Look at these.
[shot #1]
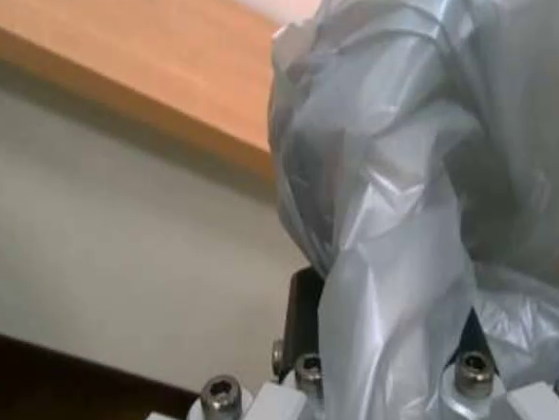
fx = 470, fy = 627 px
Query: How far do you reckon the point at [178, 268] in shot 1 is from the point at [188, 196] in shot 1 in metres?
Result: 0.040 m
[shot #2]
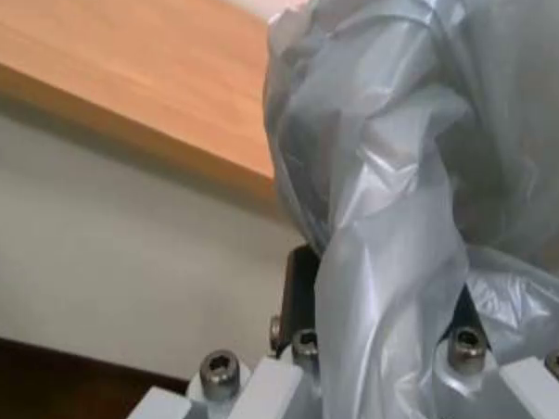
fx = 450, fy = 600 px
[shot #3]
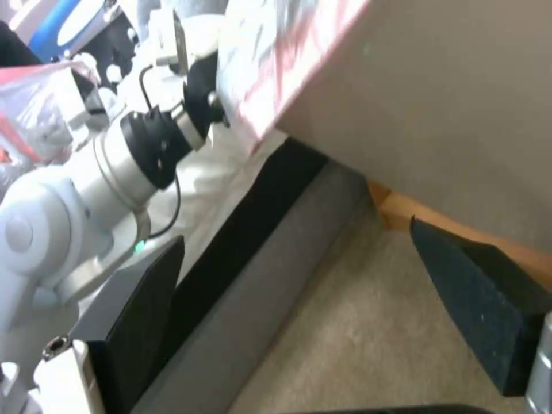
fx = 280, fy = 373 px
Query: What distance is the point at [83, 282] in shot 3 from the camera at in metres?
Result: 0.258 m
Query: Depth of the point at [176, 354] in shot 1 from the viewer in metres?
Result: 0.323 m
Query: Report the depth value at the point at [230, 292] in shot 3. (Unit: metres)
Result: 0.620 m
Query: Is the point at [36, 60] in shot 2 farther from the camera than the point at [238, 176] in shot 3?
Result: nope
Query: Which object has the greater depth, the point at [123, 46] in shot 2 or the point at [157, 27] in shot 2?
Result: the point at [157, 27] in shot 2
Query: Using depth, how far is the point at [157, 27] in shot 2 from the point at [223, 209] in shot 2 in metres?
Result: 0.155 m
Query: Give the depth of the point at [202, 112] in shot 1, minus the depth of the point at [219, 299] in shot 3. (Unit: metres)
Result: -0.358 m
